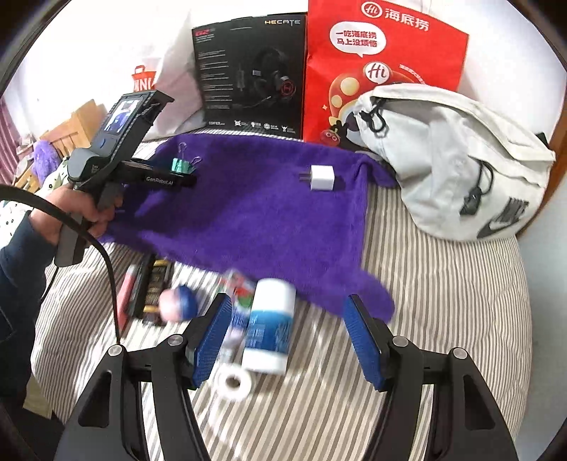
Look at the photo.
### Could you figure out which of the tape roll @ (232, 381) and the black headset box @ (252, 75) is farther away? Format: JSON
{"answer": "black headset box"}

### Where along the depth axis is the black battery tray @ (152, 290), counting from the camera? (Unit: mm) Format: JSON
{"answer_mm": 196}

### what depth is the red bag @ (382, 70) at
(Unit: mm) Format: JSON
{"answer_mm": 204}

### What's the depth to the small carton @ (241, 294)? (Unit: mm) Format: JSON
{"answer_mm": 178}

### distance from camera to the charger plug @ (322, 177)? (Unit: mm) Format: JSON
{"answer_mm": 263}

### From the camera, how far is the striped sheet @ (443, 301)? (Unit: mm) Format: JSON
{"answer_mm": 195}

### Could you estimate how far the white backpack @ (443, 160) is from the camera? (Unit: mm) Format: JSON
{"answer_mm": 172}

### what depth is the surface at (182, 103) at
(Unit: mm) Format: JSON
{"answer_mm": 336}

